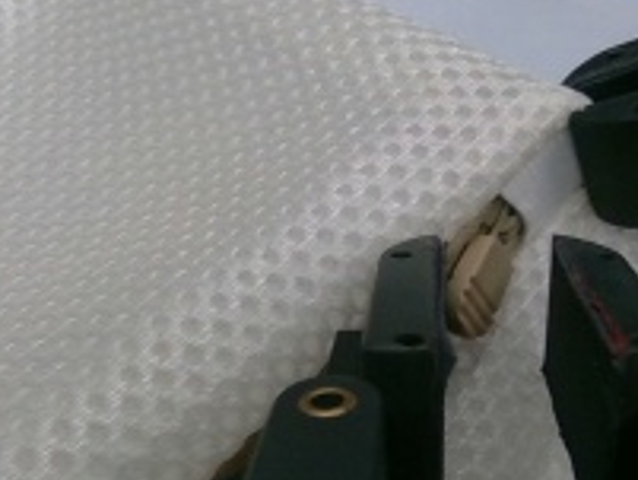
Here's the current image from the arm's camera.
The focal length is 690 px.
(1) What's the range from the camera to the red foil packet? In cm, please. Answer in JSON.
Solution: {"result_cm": null}
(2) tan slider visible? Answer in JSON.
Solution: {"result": true}
